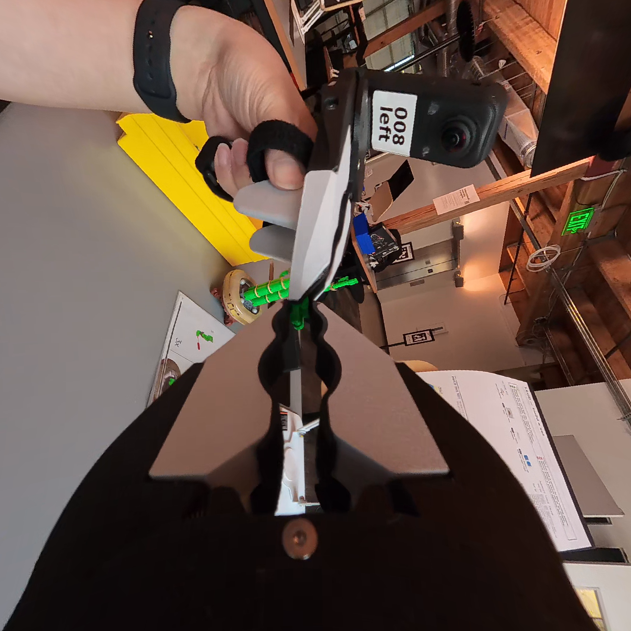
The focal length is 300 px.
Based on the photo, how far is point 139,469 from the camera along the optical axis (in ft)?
0.203

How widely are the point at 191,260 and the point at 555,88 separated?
337.8cm

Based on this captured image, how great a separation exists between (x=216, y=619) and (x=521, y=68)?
21.914ft

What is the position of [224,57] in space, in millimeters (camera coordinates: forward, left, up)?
(195, 57, 161)

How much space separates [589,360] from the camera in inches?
198.01

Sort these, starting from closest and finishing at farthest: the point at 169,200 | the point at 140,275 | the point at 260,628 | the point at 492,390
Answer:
the point at 260,628 → the point at 140,275 → the point at 169,200 → the point at 492,390

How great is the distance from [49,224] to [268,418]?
37.0 centimetres

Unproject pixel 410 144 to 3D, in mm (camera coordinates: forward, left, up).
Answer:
(218, -66, 118)

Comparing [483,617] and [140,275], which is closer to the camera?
[483,617]

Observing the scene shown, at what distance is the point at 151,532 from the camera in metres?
0.051

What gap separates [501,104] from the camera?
0.591 feet

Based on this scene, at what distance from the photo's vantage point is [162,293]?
42.4 centimetres

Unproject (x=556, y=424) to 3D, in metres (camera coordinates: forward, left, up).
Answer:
(3.792, -2.992, -1.377)

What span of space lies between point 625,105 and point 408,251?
6.872 feet

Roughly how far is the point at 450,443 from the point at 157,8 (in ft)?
0.944

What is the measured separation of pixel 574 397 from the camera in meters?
3.847

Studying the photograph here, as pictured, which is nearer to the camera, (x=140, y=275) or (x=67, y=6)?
(x=67, y=6)

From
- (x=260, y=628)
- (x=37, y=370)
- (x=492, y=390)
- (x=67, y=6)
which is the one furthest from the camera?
(x=492, y=390)

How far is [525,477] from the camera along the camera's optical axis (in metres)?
0.490

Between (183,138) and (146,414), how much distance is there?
43.8 centimetres

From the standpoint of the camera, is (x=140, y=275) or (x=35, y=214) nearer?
(x=35, y=214)

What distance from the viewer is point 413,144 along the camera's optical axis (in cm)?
21.7

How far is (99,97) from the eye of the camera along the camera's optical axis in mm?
221
